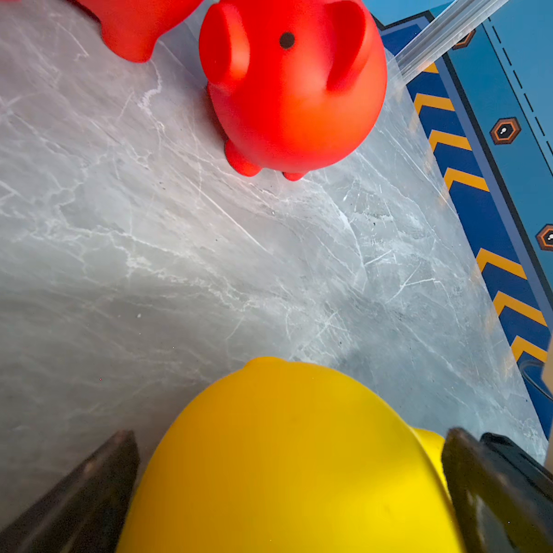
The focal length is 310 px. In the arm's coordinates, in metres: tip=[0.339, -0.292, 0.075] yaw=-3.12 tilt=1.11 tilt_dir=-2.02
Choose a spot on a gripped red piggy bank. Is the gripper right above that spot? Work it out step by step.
Gripped red piggy bank: at (294, 64)
Where the gripper would land: (193, 443)
Offset right in the picture: about -0.011 m (measured parallel to the ground, though from here the point appears right of the landing spot)
Offset up in the picture: about 0.150 m
Picture right, in the arm's axes = (cos(yaw), sin(yaw)) = (cos(-3.12), sin(-3.12)) = (-1.000, -0.022)
Picture up, in the arm's axes = (-sin(yaw), cos(yaw)) = (0.022, -1.000)
Move = offset right * picture right + offset up * picture up = -0.011 * (-1.000, -0.022) + 0.150 * (0.022, -1.000) = (0.014, -0.150) m
Goal = tip + move = (0.339, -0.292) + (0.014, -0.150) = (0.353, -0.442) m
Distance to move = sqrt(0.014^2 + (-0.150)^2) = 0.151 m
Lined up (within 0.02 m)? 0.151 >= 0.02, so no
